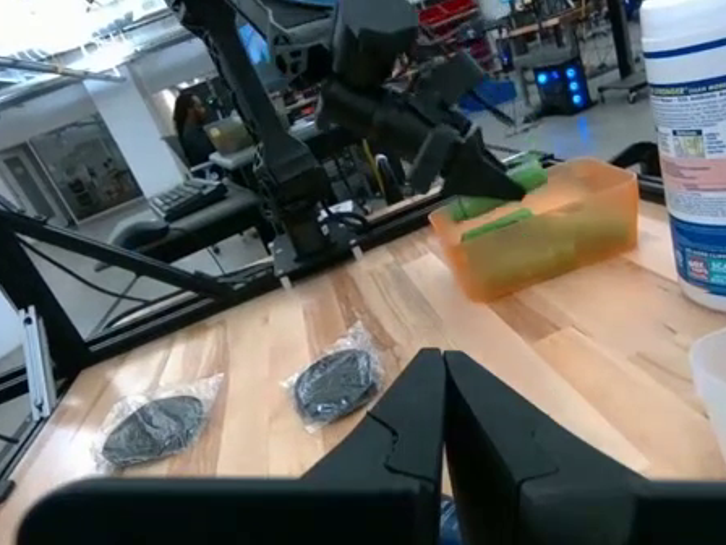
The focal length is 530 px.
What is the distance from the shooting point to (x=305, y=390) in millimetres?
448

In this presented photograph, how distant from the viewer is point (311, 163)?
0.70 meters

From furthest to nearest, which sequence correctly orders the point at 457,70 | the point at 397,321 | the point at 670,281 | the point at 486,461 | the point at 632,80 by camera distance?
the point at 632,80
the point at 397,321
the point at 457,70
the point at 670,281
the point at 486,461

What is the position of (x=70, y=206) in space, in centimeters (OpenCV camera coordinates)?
(-254.8, -57.1, 473.7)

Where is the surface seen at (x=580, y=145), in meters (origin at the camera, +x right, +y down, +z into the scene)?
(1.363, -0.794, 3.225)

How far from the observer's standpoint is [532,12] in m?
4.26

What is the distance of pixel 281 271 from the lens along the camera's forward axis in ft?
2.43

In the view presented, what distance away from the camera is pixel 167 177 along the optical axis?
488.4cm

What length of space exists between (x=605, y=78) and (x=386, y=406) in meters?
4.86

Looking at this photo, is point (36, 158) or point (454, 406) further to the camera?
point (36, 158)

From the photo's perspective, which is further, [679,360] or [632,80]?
[632,80]

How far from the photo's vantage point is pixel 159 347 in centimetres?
71.2

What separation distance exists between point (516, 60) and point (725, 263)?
4337mm

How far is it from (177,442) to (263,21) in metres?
0.40

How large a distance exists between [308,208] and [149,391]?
0.30m

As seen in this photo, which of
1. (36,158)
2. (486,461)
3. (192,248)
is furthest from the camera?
(36,158)

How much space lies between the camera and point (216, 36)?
65.0cm

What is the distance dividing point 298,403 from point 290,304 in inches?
9.98

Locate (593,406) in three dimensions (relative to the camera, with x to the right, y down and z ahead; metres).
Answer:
(0.147, 0.085, 0.324)

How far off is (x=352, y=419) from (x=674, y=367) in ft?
0.76

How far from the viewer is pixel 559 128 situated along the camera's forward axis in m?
3.72

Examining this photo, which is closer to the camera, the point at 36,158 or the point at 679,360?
the point at 679,360

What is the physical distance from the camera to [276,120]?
68.4 cm
